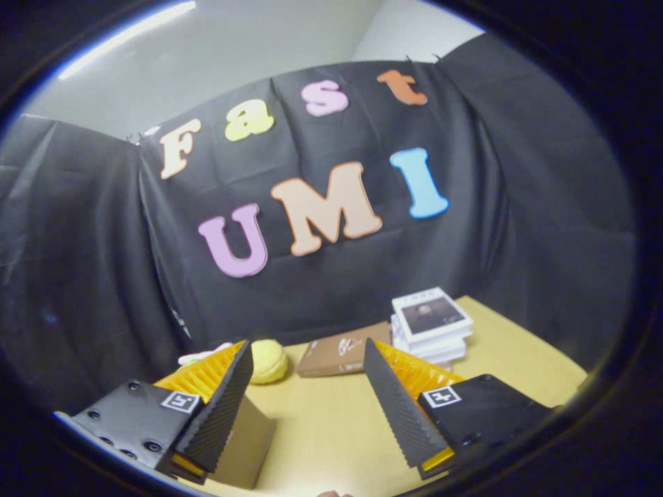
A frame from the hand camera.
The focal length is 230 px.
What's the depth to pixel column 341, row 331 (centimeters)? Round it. 95 centimetres
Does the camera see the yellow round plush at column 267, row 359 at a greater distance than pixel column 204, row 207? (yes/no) no
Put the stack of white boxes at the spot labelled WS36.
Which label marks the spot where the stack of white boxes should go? WS36.
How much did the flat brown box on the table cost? I can't tell its price from a photo.
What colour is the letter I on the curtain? Blue.
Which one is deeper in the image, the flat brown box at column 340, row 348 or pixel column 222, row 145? pixel column 222, row 145
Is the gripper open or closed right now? It's open.
